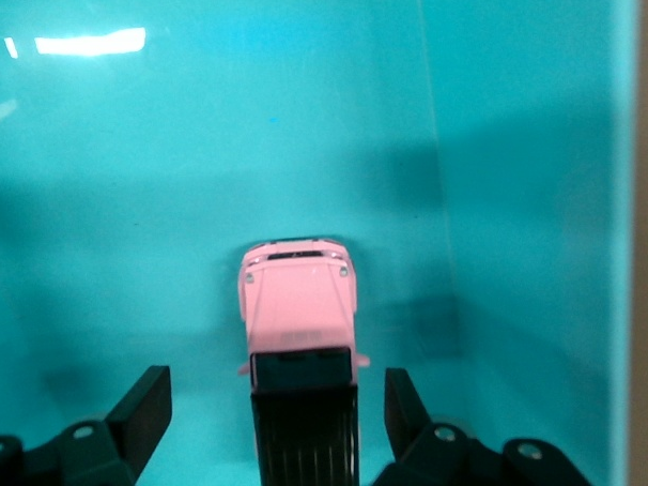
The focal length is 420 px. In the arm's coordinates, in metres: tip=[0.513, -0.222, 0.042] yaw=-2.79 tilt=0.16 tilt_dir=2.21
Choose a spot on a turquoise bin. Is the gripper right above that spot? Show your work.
Turquoise bin: pixel (164, 122)
Going straight down, the gripper lands at: (280, 381)
Offset right in the picture ≈ -0.049 m
Offset up in the picture ≈ 0.100 m
Picture right, in the arm's axes = (cos(yaw), sin(yaw)) = (cos(-2.79), sin(-2.79)) = (-0.939, -0.344)
Picture up, in the arm's axes = (-sin(yaw), cos(yaw)) = (0.344, -0.939)
Move = offset right * picture right + offset up * picture up = -0.049 * (-0.939, -0.344) + 0.100 * (0.344, -0.939) = (0.080, -0.077) m
Target = tip + move = (0.513, -0.222) + (0.080, -0.077) = (0.593, -0.299) m
Length of the move = sqrt(0.080^2 + (-0.077)^2) = 0.111 m
Lined up (within 0.02 m)? 0.111 >= 0.02, so no
